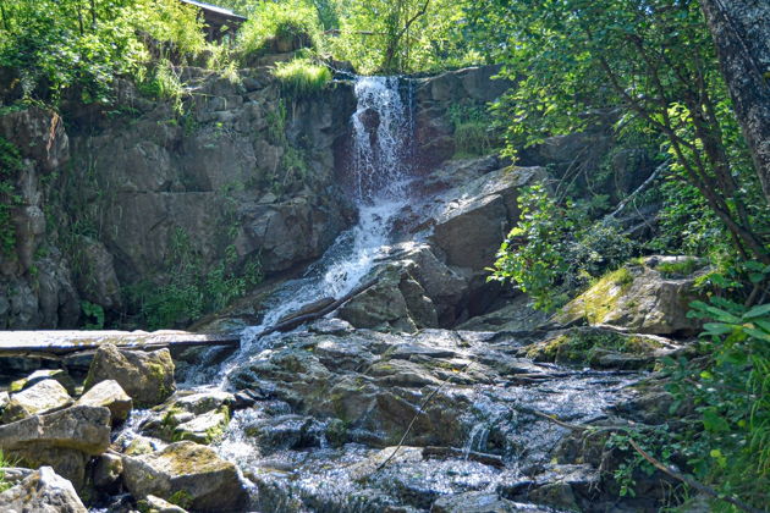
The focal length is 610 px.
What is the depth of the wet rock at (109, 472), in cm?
564.1
